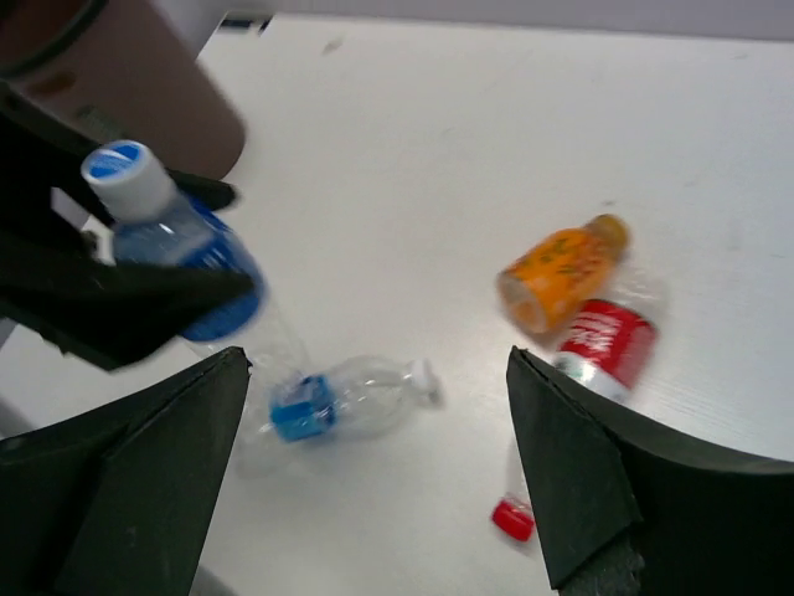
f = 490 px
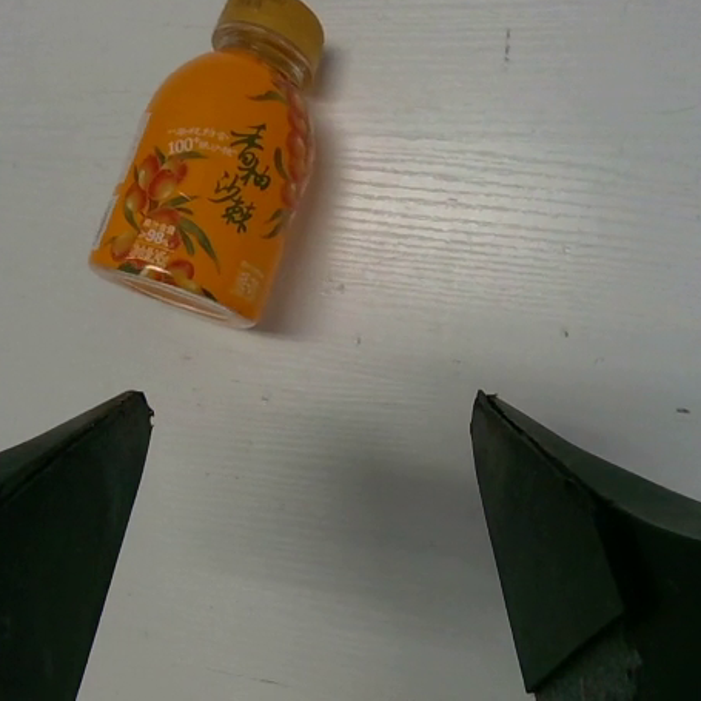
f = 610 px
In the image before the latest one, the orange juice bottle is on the right.
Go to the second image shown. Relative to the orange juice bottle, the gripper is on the right.
